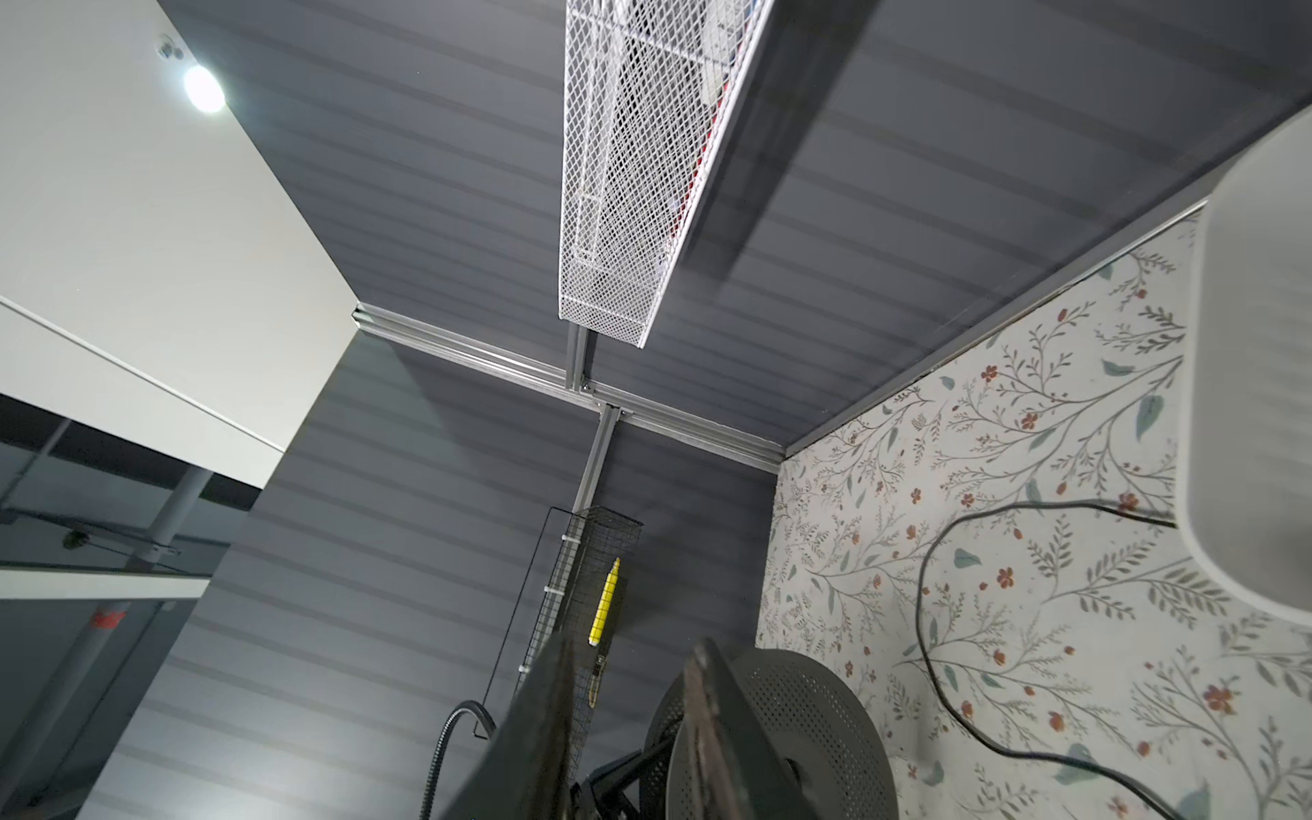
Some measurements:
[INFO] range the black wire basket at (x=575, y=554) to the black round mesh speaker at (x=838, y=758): 0.567 metres
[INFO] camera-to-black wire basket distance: 0.854 metres
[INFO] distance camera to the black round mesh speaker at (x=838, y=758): 0.353 metres
